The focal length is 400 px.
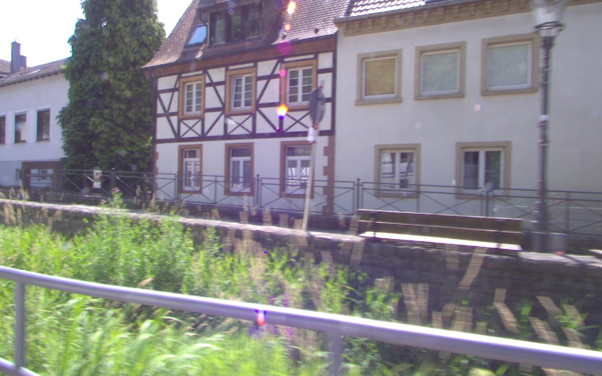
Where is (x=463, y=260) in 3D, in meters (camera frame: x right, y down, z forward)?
(2.05, 0.88, 5.30)

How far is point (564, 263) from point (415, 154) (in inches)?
313

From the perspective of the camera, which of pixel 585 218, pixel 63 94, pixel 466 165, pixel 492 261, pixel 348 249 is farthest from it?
pixel 63 94

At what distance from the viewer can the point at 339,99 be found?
13.4 metres

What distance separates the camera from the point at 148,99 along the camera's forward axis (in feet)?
61.2

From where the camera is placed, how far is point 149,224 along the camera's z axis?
7.11 metres

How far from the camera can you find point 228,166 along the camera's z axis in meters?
15.1

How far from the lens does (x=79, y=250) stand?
7676 mm

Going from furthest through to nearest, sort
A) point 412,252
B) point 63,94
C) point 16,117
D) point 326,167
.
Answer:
1. point 16,117
2. point 63,94
3. point 326,167
4. point 412,252

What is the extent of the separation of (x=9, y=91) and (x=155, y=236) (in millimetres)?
23972

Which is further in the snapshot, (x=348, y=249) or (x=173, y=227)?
(x=173, y=227)

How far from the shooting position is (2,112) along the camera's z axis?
24324 millimetres

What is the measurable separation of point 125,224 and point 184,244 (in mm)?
1359

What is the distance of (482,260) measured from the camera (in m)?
5.21

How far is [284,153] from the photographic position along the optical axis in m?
14.2

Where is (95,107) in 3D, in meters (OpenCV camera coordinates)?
(-10.02, -3.77, 18.82)

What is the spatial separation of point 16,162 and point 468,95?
25.2m

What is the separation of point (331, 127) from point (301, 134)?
1085mm

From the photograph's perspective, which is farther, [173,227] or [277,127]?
[277,127]

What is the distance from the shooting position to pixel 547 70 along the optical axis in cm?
583

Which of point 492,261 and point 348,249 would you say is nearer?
point 492,261

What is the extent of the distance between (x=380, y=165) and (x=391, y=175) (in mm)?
460

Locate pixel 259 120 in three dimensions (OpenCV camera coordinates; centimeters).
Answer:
(-152, -237, 1455)
